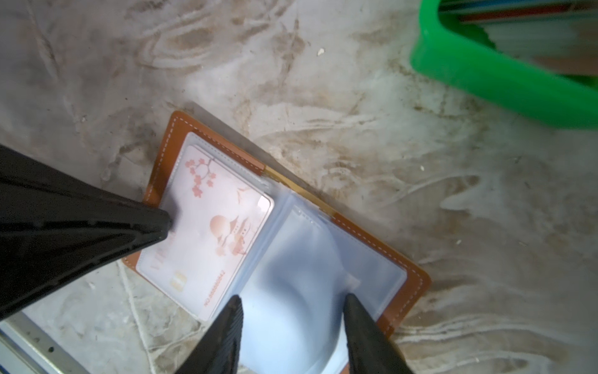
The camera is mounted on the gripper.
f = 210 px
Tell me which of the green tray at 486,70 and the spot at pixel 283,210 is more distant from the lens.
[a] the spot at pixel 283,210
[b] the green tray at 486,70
[a]

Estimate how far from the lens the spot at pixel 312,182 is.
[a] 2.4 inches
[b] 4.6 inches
[b]

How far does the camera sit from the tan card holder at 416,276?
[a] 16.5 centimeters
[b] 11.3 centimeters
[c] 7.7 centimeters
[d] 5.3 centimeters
[b]

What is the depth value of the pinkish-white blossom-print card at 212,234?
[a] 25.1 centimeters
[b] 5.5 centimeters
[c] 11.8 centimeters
[c]

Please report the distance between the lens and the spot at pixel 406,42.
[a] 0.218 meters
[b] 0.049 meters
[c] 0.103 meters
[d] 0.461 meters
[c]

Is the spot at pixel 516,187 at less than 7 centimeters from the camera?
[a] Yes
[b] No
[b]

